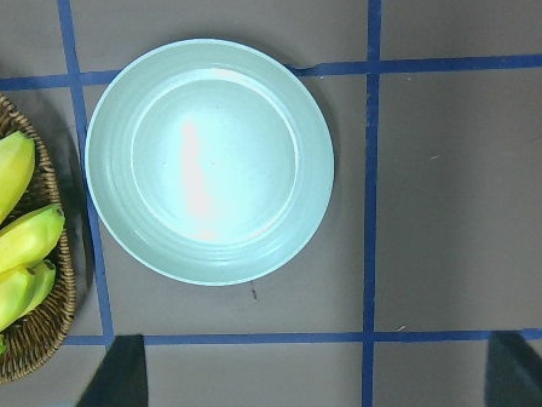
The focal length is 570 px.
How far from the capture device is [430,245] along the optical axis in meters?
0.484

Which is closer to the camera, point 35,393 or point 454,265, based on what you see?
point 454,265

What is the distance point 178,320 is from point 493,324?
283 mm

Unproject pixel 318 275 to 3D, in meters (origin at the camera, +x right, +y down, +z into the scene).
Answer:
(0.042, 0.063, 0.497)

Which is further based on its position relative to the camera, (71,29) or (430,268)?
(430,268)

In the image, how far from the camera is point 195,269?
478 mm

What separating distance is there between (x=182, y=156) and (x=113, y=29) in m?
0.112

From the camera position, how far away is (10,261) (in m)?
0.434

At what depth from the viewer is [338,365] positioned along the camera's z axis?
522 millimetres

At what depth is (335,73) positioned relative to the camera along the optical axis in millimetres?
447

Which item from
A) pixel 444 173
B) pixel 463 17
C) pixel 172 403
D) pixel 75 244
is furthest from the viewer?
pixel 172 403

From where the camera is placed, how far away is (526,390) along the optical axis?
120 mm

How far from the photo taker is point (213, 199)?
473 mm

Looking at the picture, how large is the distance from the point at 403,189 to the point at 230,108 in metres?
0.157

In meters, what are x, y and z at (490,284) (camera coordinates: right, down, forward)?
(0.191, 0.070, 0.491)

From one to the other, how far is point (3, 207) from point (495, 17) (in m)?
0.395

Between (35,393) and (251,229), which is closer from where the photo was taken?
(251,229)

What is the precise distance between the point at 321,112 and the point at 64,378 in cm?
35.0

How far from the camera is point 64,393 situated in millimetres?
544

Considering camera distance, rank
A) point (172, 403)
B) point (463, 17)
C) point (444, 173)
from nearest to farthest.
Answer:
1. point (463, 17)
2. point (444, 173)
3. point (172, 403)

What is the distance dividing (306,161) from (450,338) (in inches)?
8.34

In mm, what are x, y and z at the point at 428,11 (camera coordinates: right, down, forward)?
(120, -146, 430)

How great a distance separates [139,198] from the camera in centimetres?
47.3
